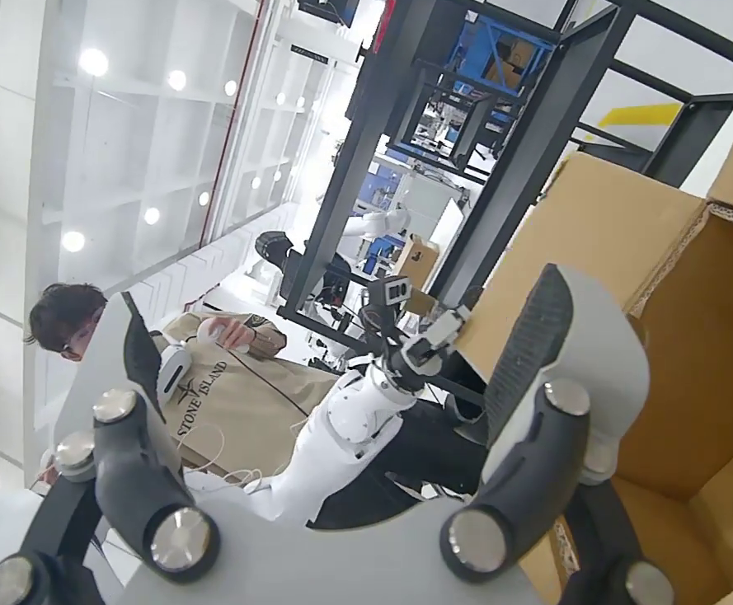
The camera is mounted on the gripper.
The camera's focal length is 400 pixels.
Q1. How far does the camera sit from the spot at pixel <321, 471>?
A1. Judging by eye, the spot at pixel <321, 471> is 60.8 cm from the camera.

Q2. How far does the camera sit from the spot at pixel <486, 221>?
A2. Judging by eye, the spot at pixel <486, 221> is 86.4 cm from the camera.

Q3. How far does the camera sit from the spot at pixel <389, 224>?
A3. Judging by eye, the spot at pixel <389, 224> is 162.3 cm from the camera.

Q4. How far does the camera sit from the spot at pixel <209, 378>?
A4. Judging by eye, the spot at pixel <209, 378> is 99.1 cm from the camera.

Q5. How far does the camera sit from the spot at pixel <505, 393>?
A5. Judging by eye, the spot at pixel <505, 393> is 9.7 cm from the camera.

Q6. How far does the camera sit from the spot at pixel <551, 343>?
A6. Judging by eye, the spot at pixel <551, 343> is 8.6 cm from the camera.

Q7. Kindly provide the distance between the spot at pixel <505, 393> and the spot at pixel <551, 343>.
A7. The Euclidean distance from the spot at pixel <505, 393> to the spot at pixel <551, 343> measures 1.8 cm.

